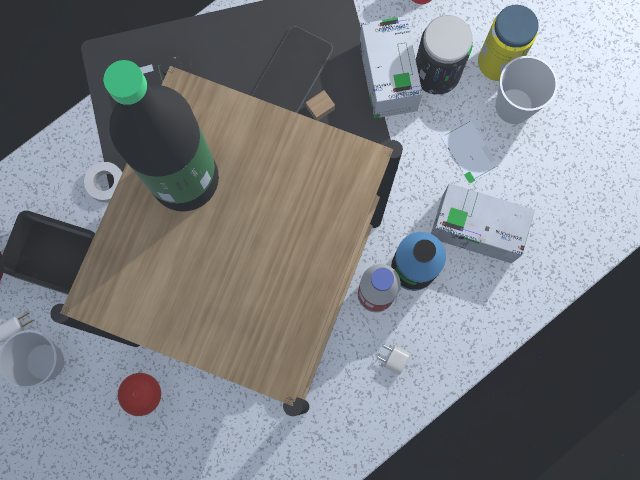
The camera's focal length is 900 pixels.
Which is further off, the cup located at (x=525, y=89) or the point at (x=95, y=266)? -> The cup located at (x=525, y=89) is further.
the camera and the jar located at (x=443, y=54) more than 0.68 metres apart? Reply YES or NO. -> YES
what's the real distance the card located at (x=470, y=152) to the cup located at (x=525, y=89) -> Roughly 0.13 metres.
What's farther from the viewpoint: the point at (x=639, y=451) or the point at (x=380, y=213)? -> The point at (x=639, y=451) is farther.
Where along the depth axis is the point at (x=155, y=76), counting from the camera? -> Approximately 1.38 metres.
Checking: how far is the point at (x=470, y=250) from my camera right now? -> That's 1.36 metres.
